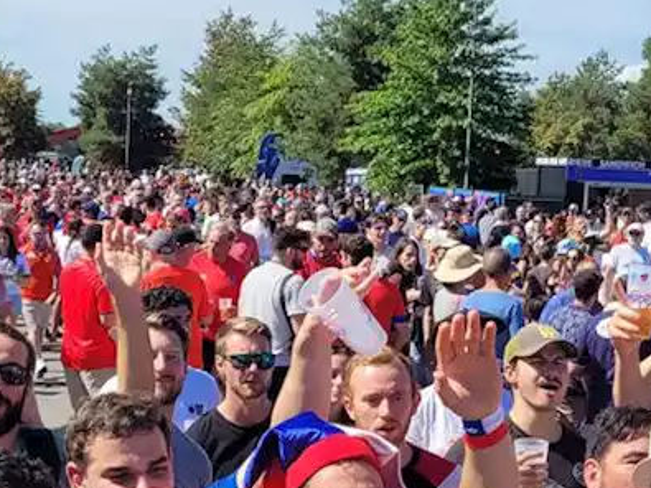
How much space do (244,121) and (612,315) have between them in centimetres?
6098

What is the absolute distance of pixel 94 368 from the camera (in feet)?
29.2

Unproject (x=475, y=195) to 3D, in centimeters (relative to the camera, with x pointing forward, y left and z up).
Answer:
(3392, -351, 111)

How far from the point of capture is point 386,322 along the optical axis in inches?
385

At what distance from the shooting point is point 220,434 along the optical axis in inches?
212

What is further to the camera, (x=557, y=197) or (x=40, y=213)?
(x=557, y=197)

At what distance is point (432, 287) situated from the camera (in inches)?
516

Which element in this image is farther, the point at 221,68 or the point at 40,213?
the point at 221,68

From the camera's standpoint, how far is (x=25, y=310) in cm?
1722

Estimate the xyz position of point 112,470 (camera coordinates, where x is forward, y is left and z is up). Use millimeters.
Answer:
(3450, 512, -546)

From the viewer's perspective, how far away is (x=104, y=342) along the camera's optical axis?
8836mm

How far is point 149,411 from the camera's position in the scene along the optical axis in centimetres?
354

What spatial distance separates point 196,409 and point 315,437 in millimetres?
3162

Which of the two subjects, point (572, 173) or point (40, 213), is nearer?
point (40, 213)

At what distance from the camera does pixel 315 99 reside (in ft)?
184

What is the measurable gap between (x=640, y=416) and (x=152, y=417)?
1248mm

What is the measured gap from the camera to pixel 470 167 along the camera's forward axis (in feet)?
151

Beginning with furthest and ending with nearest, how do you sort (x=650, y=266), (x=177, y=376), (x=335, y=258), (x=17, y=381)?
1. (x=335, y=258)
2. (x=650, y=266)
3. (x=177, y=376)
4. (x=17, y=381)

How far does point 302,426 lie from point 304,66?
5497cm

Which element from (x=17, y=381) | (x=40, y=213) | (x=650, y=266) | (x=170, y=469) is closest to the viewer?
(x=170, y=469)

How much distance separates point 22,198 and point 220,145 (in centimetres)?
4094

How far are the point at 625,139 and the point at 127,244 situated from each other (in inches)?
2812

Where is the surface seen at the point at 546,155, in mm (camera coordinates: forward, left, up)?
(77721, -11811, 4657)
